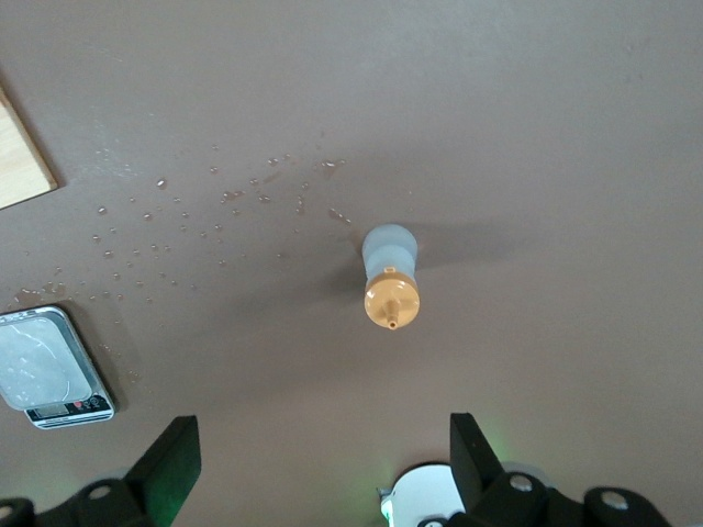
The point at [672, 230] is how far from the point at [394, 336], in centimetres?
37.8 centimeters

Which is at less depth: the sauce bottle at [389, 278] or the point at [672, 230]?
the sauce bottle at [389, 278]

Checking: how far is the point at [325, 133] from my camera right now, in centimetres?
50.7 centimeters

